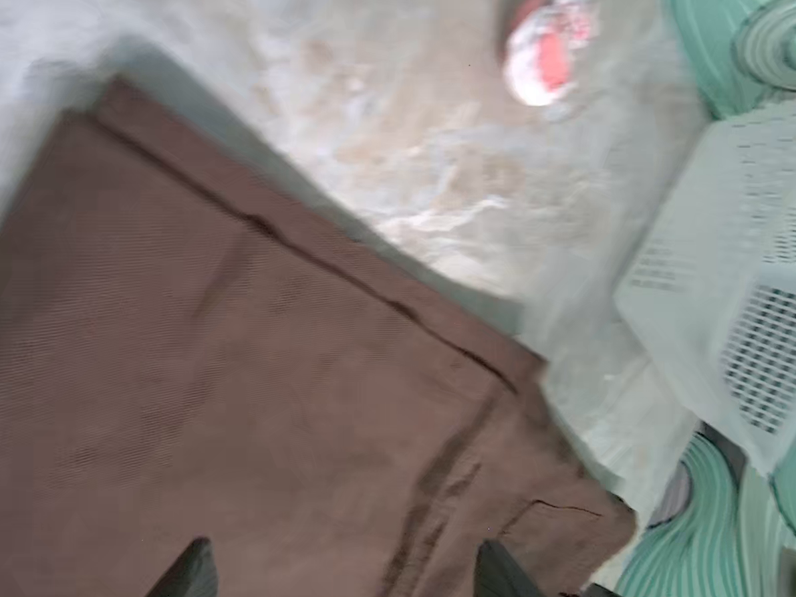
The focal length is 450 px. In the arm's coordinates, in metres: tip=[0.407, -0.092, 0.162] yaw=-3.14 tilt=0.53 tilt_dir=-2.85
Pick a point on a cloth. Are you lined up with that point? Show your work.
Cloth: at (164, 341)
Spot straight below the gripper: (188, 326)
Offset right in the image ≈ -0.012 m
Offset up in the image ≈ -0.005 m
Image right, in the arm's axes = (cos(yaw), sin(yaw)) = (cos(-3.14), sin(-3.14)) = (-1.000, -0.002)
Image up, in the arm's axes = (-sin(yaw), cos(yaw)) = (0.002, -1.000)
Move = offset right * image right + offset up * image up = -0.012 * (-1.000, -0.002) + (-0.005) * (0.002, -1.000) = (0.012, 0.005) m
New position = tip + move = (0.407, -0.092) + (0.012, 0.005) = (0.419, -0.087) m
Distance to move = sqrt(0.012^2 + 0.005^2) = 0.013 m
Lined up (within 0.02 m)? 0.013 < 0.02, so yes
